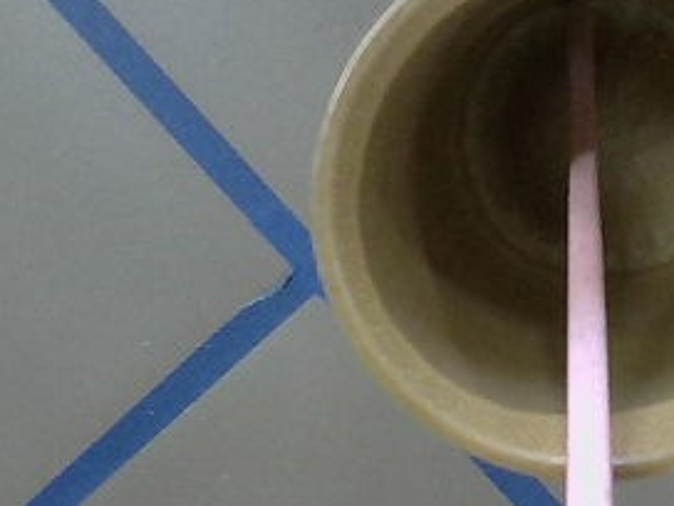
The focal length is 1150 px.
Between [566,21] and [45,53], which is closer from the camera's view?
[566,21]

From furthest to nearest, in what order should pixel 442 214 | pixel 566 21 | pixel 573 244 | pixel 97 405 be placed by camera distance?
pixel 97 405 > pixel 566 21 > pixel 442 214 > pixel 573 244

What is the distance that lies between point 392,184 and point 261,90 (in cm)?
10.6

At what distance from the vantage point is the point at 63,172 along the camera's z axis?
1.043ft

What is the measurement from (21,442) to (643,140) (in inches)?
7.51

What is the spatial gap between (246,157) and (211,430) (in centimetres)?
7.5

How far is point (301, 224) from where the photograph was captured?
30.4cm

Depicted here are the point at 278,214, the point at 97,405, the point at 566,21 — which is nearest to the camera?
the point at 566,21

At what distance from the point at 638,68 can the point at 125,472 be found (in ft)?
0.582

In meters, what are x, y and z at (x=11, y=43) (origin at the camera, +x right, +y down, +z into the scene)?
(-0.082, -0.053, 0.315)

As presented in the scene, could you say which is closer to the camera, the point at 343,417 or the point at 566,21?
the point at 566,21

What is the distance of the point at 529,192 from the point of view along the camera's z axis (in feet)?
0.906

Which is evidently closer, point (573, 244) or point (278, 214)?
point (573, 244)

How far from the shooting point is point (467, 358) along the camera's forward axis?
192mm

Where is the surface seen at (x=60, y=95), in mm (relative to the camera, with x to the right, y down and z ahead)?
(-70, -40, 314)

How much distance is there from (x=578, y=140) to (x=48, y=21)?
6.01 inches

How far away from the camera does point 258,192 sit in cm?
30.6

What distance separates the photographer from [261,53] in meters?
0.299

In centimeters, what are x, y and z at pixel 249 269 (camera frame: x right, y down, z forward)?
(-2.3, 0.4, 31.0)

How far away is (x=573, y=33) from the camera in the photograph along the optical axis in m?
0.260

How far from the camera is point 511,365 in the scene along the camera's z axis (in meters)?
0.198

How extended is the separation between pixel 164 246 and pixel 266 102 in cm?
4.7

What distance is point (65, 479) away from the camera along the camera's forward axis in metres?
0.335
